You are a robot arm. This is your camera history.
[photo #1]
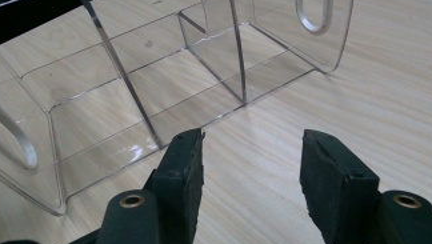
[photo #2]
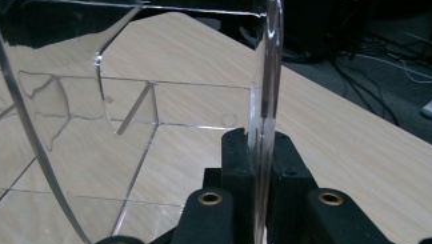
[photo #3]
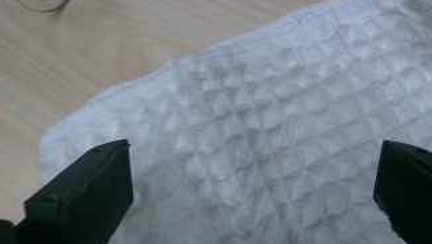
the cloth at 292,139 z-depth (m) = 0.14
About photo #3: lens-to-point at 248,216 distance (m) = 0.13
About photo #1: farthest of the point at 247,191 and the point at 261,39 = point at 261,39
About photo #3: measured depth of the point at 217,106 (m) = 0.15
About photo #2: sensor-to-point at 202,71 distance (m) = 0.41
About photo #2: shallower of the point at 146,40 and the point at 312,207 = point at 312,207
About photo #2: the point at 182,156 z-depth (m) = 0.29
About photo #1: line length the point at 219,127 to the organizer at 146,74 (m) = 0.12
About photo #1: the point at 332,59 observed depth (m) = 0.26
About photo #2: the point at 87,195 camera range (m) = 0.25
